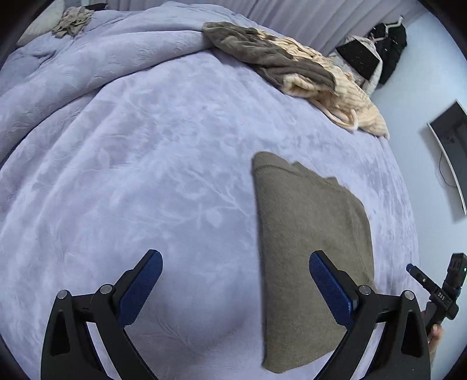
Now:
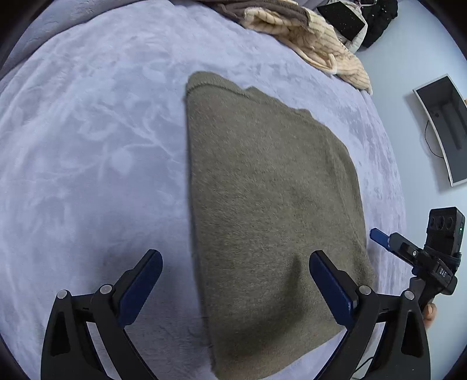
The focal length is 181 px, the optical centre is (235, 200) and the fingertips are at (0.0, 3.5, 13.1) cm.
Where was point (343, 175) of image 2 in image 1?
[358, 226]
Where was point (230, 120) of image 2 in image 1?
[286, 195]
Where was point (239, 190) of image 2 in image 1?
[295, 243]
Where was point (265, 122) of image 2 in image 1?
[306, 192]
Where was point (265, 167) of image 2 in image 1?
[308, 227]
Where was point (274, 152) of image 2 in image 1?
[313, 216]
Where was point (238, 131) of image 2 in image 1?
[292, 203]
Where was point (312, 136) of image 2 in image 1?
[337, 200]
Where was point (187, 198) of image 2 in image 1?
[257, 245]
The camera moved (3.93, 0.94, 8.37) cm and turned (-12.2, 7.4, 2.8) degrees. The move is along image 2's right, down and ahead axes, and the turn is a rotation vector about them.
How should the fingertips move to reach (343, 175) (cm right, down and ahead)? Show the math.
Same point in image 1: (358, 226)
Lens distortion: too large to triangulate
Estimated depth ≈ 19.9 cm
Right of the camera ≈ 13.8 cm
Down from the camera ≈ -3.2 cm
Offset = (right, down, depth) − fingertips = (13.8, -3.2, 19.9) − (0.0, 3.5, 13.1) = (13.8, -6.7, 6.8) cm
Would the fingertips close on that exact spot? no
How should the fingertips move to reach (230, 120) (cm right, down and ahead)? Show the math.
Same point in image 1: (286, 195)
Lens distortion: too large to triangulate
Estimated depth ≈ 14.2 cm
Right of the camera ≈ -0.4 cm
Down from the camera ≈ -6.7 cm
Offset = (right, down, depth) − fingertips = (-0.4, -6.7, 14.2) − (0.0, 3.5, 13.1) = (-0.4, -10.2, 1.1) cm
Would the fingertips close on that exact spot? no
